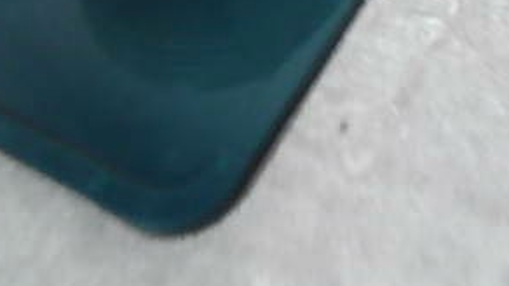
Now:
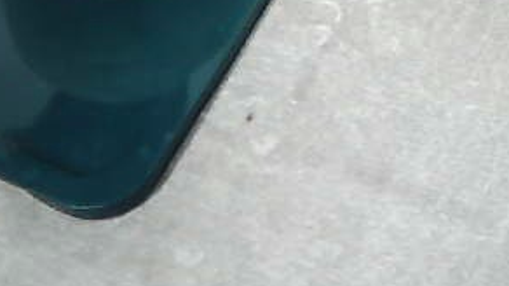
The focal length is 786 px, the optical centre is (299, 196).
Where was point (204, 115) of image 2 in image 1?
[292, 122]
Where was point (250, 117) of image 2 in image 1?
[344, 127]
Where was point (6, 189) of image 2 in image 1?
[70, 197]
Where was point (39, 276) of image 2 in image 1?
out of view
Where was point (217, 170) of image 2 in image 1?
[304, 187]
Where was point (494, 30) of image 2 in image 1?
out of view
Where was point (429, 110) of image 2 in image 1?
out of view
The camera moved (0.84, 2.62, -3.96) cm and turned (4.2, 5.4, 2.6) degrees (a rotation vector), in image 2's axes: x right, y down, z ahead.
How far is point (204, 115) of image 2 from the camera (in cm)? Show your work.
Same point in image 1: (292, 122)
Lens distortion: small
Corrected for the turn = (292, 122) rotated by (-4.2, -5.4, -2.6) degrees = (216, 182)
Parallax in y = 182 - 115 = 67 px
Pixels from centre = 182 - 196 = -14 px
Depth = (focal length * move down - pixels from centre * move ahead) / parallax = (786 * 2.62 - (-14) * (-3.96)) / 67 = (2059.32 - 55.44) / 67 = 2003.88 / 67 = 29.9 cm
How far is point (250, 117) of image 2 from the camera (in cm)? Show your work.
Same point in image 1: (344, 127)
Lens distortion: small
Corrected for the turn = (344, 127) rotated by (-4.2, -5.4, -2.6) degrees = (268, 185)
Parallax in y = 185 - 117 = 68 px
Pixels from centre = 185 - 196 = -11 px
Depth = (focal length * move down - pixels from centre * move ahead) / parallax = (786 * 2.62 - (-11) * (-3.96)) / 68 = (2059.32 - 43.56) / 68 = 2015.76 / 68 = 29.6 cm
